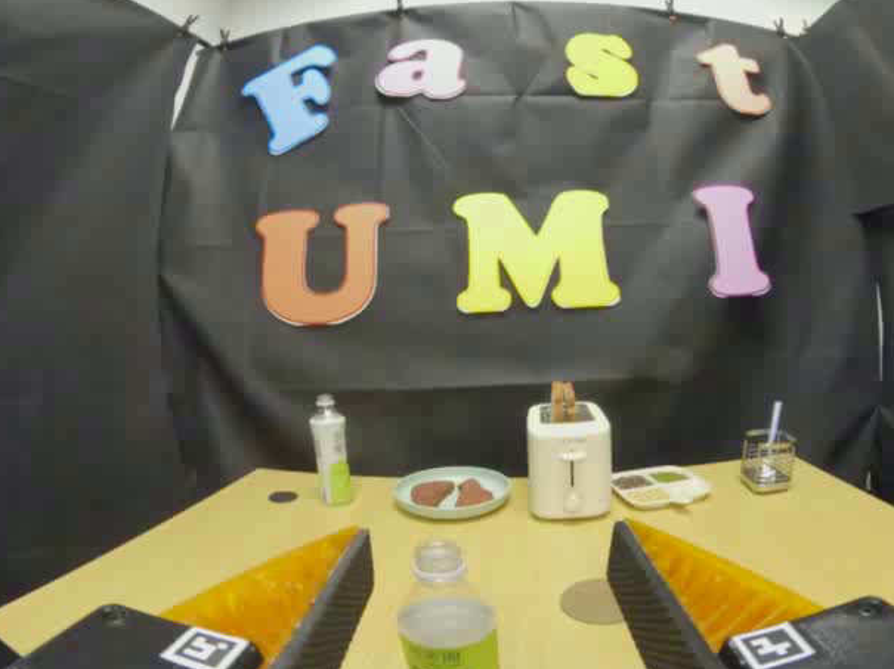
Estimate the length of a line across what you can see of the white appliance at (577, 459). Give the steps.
Real size ≈ 11.4 cm
Edges: (529, 462), (609, 458)
Size in the image = √((609 - 529)² + (462 - 458)²) = 80 px
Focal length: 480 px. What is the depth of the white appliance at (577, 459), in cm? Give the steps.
Distance = focal length × real size / size in the image = 480 × 11.4 / 80 = 68.4 cm
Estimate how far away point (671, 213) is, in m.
0.973
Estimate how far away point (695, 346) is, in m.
0.958
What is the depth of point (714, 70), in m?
0.974
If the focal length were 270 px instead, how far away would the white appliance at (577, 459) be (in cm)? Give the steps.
Distance = focal length × real size / size in the image = 270 × 11.4 / 80 = 38.5 cm
